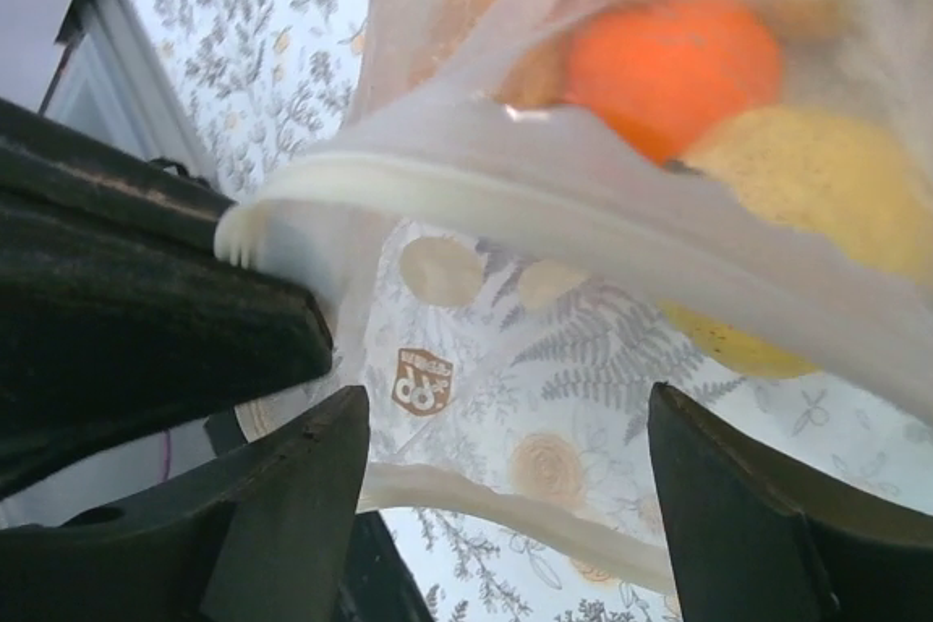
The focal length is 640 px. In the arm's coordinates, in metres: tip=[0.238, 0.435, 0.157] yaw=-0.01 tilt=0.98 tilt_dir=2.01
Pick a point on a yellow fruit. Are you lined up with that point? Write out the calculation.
Yellow fruit: at (822, 172)
Going straight down, the gripper lands at: (508, 399)
Gap right in the picture ≈ 0.062 m
Gap up in the picture ≈ 0.053 m
Picture right, in the arm's axes = (cos(yaw), sin(yaw)) = (cos(-0.01), sin(-0.01)) = (1.000, -0.010)
Picture up, in the arm's axes = (-sin(yaw), cos(yaw)) = (0.010, 1.000)
Move = gap right × picture right + gap up × picture up = 0.062 × (1.000, -0.010) + 0.053 × (0.010, 1.000) = (0.063, 0.052) m
Goal = tip + move = (0.238, 0.435) + (0.063, 0.052) = (0.301, 0.487) m
Length of the move = √(0.063² + 0.052²) = 0.082 m
Lined up (within 0.02 m)? 0.082 ≥ 0.02, so no
